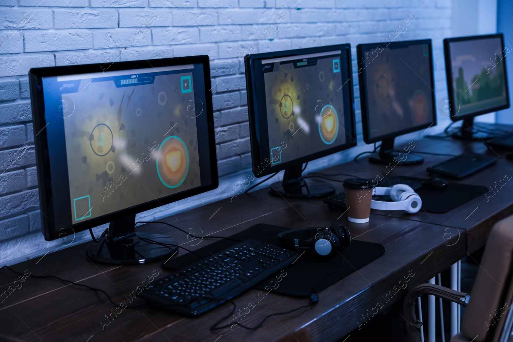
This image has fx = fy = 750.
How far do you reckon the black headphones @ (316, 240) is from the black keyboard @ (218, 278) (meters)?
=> 0.266
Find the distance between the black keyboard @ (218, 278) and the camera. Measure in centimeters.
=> 160.3
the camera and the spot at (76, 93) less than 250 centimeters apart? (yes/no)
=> Yes
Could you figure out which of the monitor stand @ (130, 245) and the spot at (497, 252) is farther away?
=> monitor stand @ (130, 245)
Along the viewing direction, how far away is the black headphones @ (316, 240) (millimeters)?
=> 1736
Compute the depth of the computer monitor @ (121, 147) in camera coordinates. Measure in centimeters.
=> 173.3
